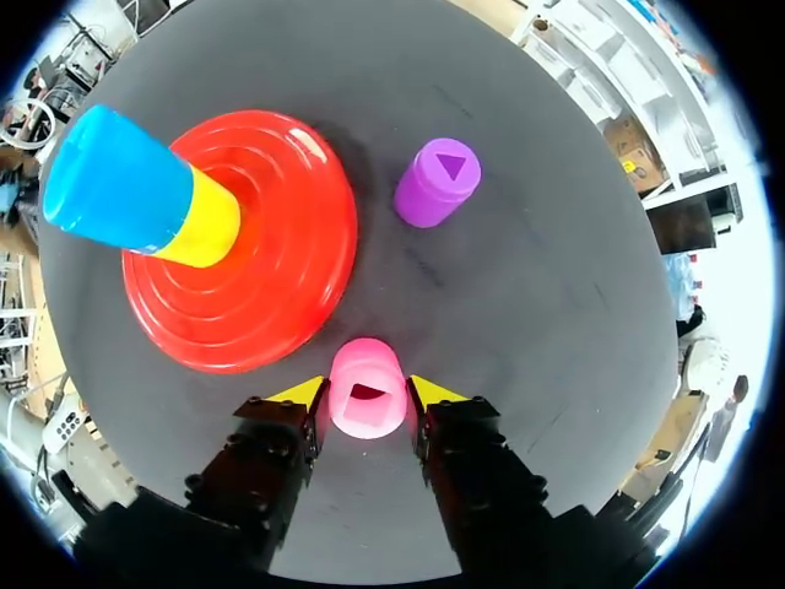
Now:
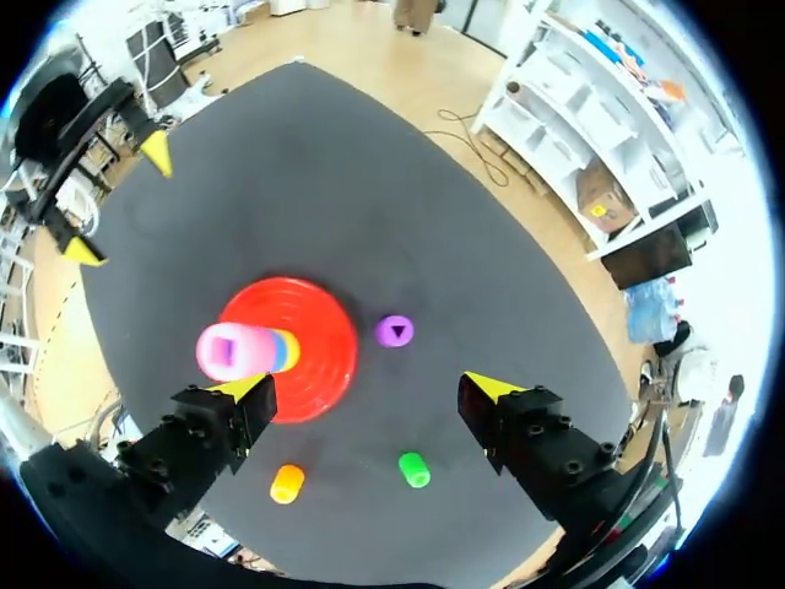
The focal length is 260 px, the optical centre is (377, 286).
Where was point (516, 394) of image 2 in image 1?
on the gripper
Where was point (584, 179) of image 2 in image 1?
[613, 131]
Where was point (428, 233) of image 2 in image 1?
[472, 84]
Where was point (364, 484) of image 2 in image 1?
[362, 487]
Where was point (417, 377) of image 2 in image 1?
[468, 295]
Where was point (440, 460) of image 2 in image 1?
hidden
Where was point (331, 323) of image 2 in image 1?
[306, 174]
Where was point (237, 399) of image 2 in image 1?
on the gripper
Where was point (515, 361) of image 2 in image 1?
[599, 288]
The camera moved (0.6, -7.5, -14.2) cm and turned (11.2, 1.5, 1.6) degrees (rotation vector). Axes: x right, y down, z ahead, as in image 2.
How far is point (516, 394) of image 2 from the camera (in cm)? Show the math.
Same point in image 1: it moves with the camera, so can't triangulate
Estimated depth: about 7.6 cm
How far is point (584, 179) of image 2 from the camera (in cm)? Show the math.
Same point in image 1: (613, 131)
Lens distortion: too large to triangulate
Estimated depth: about 108.0 cm
